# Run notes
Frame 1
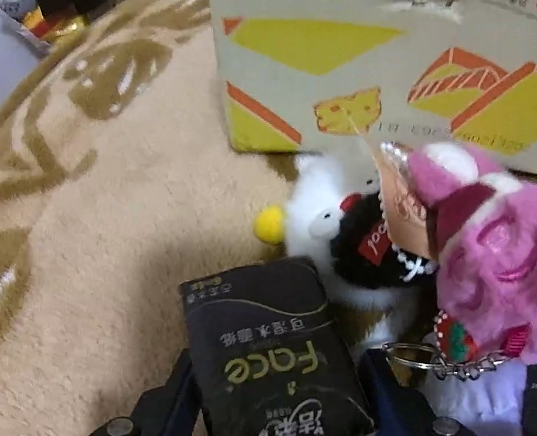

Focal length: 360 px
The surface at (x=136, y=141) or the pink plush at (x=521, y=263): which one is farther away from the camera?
The surface at (x=136, y=141) is the farther one.
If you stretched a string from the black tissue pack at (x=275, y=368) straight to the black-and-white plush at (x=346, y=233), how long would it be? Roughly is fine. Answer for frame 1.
Looks like 2 inches.
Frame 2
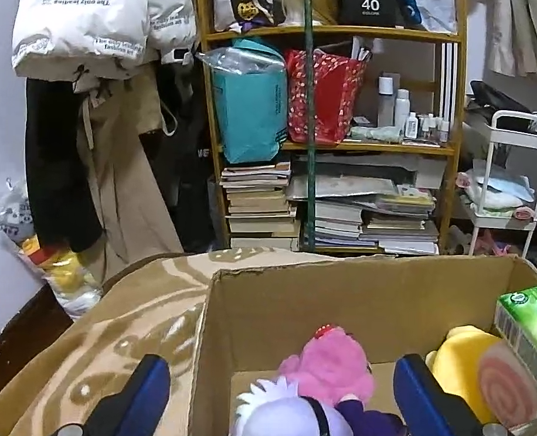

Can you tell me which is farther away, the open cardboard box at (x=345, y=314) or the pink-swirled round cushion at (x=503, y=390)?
The open cardboard box, by depth.
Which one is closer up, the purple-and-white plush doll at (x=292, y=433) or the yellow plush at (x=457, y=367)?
The nearer one is the purple-and-white plush doll.
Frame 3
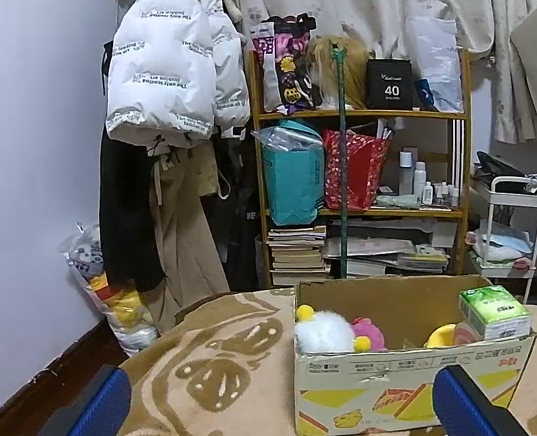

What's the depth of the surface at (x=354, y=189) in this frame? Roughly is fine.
The depth is 45 inches.
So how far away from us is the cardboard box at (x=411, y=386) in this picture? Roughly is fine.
I'd say 11 inches.
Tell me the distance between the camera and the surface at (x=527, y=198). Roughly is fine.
34 inches or so.
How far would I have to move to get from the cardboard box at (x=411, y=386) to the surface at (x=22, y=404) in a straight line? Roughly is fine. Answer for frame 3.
Estimated: 45 inches.
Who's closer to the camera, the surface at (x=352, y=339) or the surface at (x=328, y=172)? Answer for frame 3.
The surface at (x=352, y=339) is nearer the lens.
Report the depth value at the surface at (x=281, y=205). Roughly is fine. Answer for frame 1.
I'd estimate 6 inches.
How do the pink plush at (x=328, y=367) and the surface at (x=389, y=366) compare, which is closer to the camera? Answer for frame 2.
The pink plush at (x=328, y=367), by the look of it.
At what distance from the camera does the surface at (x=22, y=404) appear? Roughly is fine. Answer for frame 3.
The camera is 32 inches from the surface at (x=22, y=404).
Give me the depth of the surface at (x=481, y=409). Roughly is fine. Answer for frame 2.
Depth: 8 inches.
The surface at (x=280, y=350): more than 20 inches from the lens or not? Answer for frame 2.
no
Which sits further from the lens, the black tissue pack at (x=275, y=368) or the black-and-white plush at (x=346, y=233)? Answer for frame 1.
The black-and-white plush.
